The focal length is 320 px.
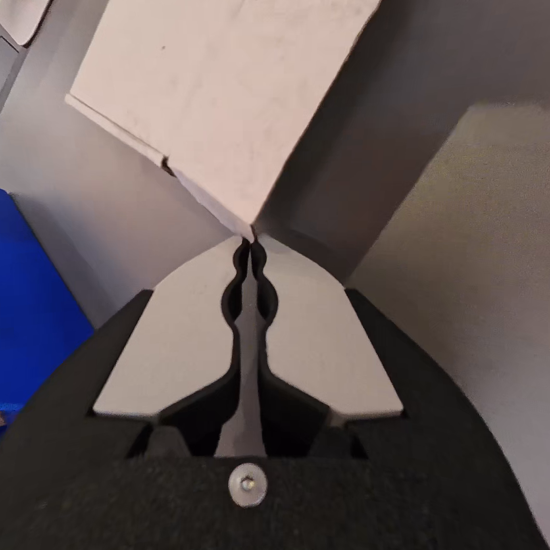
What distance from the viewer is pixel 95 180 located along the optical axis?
9.20 inches

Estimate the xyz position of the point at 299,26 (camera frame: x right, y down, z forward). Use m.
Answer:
(0.007, -0.080, 0.099)

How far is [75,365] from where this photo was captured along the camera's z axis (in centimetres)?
7.0

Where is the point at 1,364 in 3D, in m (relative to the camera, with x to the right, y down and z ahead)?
(-0.126, 0.040, 0.139)

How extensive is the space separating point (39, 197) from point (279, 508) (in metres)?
0.329

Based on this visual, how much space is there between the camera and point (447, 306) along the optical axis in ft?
0.396

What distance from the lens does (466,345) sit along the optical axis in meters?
0.117

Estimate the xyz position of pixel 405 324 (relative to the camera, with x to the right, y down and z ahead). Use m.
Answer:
(0.049, 0.018, 0.126)

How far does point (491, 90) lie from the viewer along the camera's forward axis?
4.76 inches

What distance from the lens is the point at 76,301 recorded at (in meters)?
0.227

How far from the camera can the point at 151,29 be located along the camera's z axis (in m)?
0.134

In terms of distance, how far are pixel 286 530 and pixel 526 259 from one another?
0.112 meters

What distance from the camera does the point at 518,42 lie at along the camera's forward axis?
0.119 metres

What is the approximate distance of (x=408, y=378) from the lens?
0.238 ft
